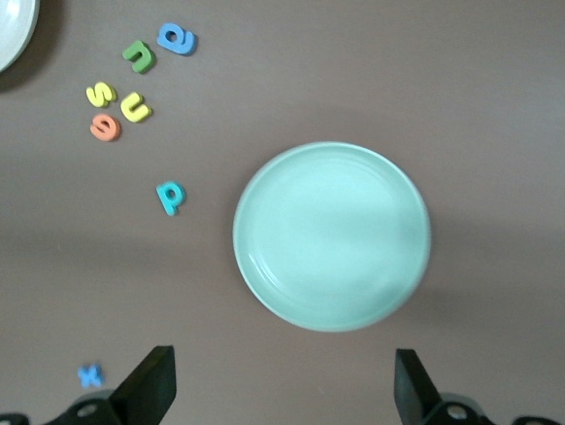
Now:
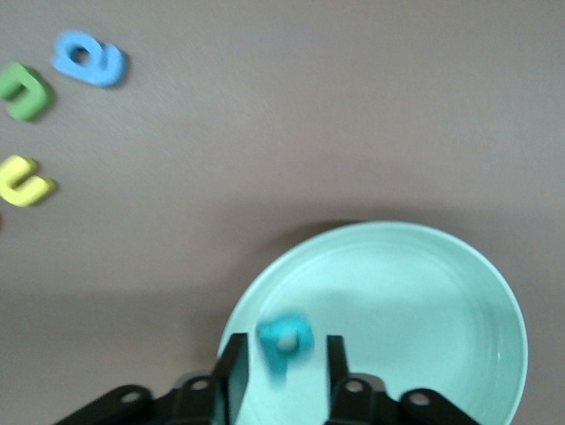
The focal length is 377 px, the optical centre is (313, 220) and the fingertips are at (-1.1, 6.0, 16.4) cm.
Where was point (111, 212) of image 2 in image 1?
[181, 129]
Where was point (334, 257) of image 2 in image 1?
[311, 167]
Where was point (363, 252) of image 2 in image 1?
[330, 165]
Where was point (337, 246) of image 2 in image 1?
[313, 159]
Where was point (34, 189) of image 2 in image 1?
[141, 112]
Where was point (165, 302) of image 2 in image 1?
[208, 187]
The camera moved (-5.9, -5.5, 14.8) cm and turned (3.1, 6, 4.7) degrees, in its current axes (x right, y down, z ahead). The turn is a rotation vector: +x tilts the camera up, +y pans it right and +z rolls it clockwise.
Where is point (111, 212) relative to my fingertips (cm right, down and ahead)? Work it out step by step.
Match in image 1: (181, 129)
Lens distortion: small
Without the rotation = (181, 129) rotated by (-3.1, -6, -4.7) degrees = (130, 160)
Parallax in y = 160 - 212 = -52 px
Pixels from centre = 160 - 220 = -60 px
Depth = (focal length * move down - pixels from centre * move ahead) / parallax = (377 * (-5.5) - (-60) * 14.8) / (-52) = (-2073.5 - (-888)) / (-52) = -1185.5 / (-52) = 22.8 cm
Right of the camera = (x - centre x) * depth / focal length = (111 - 313) * 22.8 / 377 = -12.2 cm
Down from the camera = (y - centre y) * depth / focal length = (212 - 220) * 22.8 / 377 = -0.5 cm
From the fingertips = (right, down, depth) - fingertips = (-12.2, -0.5, 22.8) - (-1.1, 6.0, 16.4) = (-11.1, -6.5, 6.4) cm
Between the fingers? no
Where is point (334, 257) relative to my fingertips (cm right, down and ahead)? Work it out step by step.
Match in image 1: (311, 167)
Lens distortion: small
Without the rotation = (311, 167) rotated by (-3.1, -6, -4.7) degrees = (268, 189)
Parallax in y = 189 - 257 = -68 px
Pixels from centre = 189 - 220 = -31 px
Depth = (focal length * move down - pixels from centre * move ahead) / parallax = (377 * (-5.5) - (-31) * 14.8) / (-68) = (-2073.5 - (-458.8)) / (-68) = -1614.7 / (-68) = 23.7 cm
Right of the camera = (x - centre x) * depth / focal length = (334 - 313) * 23.7 / 377 = 1.3 cm
Down from the camera = (y - centre y) * depth / focal length = (257 - 220) * 23.7 / 377 = 2.3 cm
From the fingertips = (right, down, depth) - fingertips = (1.3, 2.3, 23.7) - (-1.1, 6.0, 16.4) = (2.4, -3.7, 7.3) cm
Between the fingers? no
